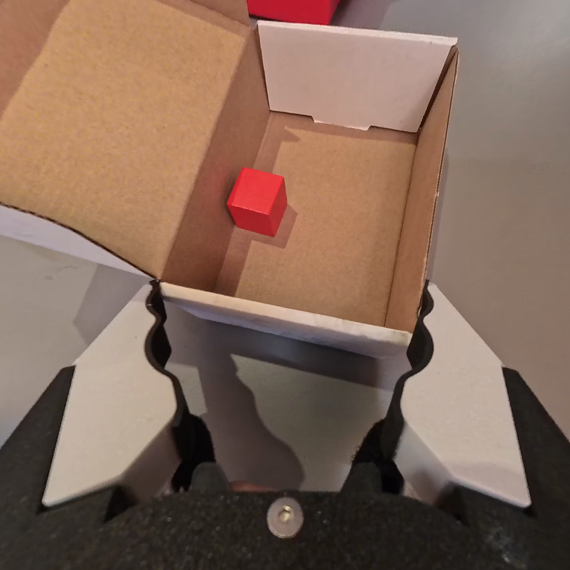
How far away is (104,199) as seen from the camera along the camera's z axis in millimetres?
131

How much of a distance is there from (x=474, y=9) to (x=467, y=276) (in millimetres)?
215

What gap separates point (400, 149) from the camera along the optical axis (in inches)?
7.89

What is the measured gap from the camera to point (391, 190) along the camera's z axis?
0.192m

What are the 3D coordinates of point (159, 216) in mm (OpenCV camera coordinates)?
(-55, -29, 134)

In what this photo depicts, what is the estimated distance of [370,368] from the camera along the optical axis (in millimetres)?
159

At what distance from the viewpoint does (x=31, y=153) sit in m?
0.130

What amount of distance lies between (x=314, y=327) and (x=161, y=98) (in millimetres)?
127

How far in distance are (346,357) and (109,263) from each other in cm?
12.3

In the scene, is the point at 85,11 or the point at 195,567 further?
the point at 85,11

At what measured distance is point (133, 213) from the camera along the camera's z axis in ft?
0.433

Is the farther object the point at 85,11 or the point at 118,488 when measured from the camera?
the point at 85,11

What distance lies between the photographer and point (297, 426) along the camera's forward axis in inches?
5.99

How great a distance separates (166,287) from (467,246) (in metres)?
0.167

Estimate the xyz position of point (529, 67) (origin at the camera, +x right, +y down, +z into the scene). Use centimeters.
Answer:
(16.9, -14.8, 21.8)

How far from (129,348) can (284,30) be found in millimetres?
178

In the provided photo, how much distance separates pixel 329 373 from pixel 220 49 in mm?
174

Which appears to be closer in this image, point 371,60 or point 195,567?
point 195,567

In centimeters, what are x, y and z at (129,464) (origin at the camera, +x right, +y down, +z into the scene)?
(-3.1, 3.7, 5.8)

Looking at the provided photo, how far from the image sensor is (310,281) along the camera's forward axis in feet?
0.582

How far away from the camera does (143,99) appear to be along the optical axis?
0.476 feet
